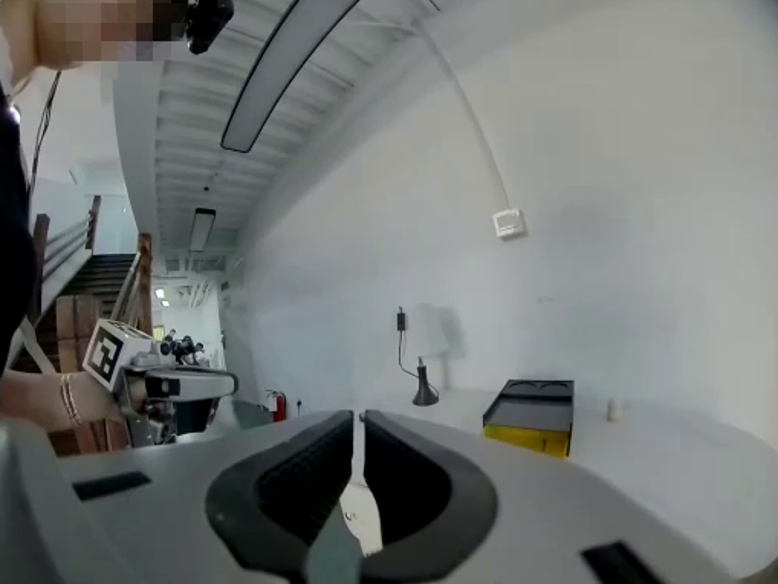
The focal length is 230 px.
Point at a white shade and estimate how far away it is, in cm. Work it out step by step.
Position in the image: (425, 332)
Endpoints: (427, 304), (427, 355)
Apparent size = 355 - 304 = 51 px
Real size ≈ 17.2 cm
Depth = focal length × real size / apparent size = 230 × 17.2 / 51 = 77.6 cm
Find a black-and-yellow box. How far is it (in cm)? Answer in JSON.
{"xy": [531, 415], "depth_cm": 44.2}
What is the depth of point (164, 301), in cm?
373.8
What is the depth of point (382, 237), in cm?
112.4
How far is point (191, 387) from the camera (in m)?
0.212
